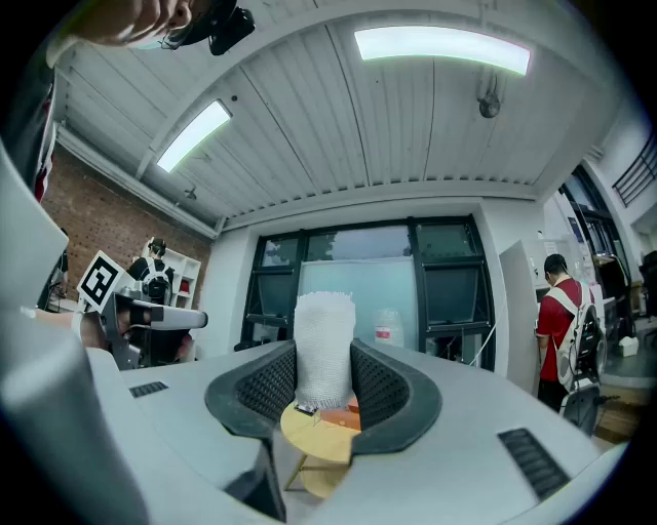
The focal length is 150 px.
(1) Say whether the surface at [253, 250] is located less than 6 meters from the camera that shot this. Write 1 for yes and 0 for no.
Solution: 1
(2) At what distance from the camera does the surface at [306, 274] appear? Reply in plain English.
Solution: It's about 2.30 meters away.
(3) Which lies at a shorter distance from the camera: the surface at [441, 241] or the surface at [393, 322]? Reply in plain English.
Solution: The nearer one is the surface at [393, 322].
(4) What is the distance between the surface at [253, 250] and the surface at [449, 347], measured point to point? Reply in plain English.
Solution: My estimate is 3.47 meters.
